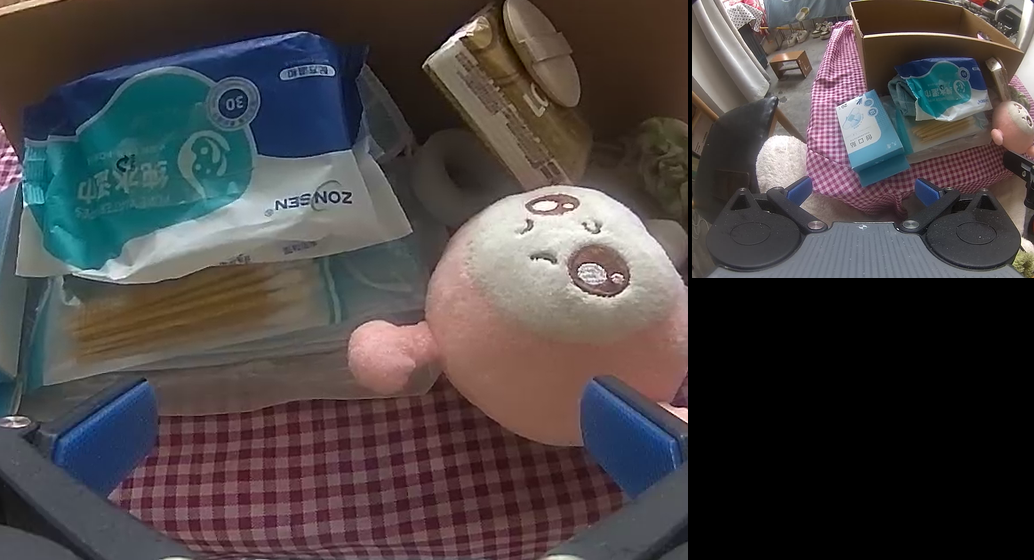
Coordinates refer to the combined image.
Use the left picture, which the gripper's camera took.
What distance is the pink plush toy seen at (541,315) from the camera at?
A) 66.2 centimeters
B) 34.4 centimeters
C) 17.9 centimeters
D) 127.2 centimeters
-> C)
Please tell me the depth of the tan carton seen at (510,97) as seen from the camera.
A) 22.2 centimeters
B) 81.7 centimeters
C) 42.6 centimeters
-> A)
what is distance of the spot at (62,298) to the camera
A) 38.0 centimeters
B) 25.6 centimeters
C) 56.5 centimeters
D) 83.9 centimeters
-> B)
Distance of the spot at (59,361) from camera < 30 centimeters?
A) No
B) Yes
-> B)
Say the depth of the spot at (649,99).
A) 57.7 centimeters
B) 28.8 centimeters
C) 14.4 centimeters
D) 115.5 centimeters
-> B)
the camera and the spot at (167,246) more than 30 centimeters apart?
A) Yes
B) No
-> B)
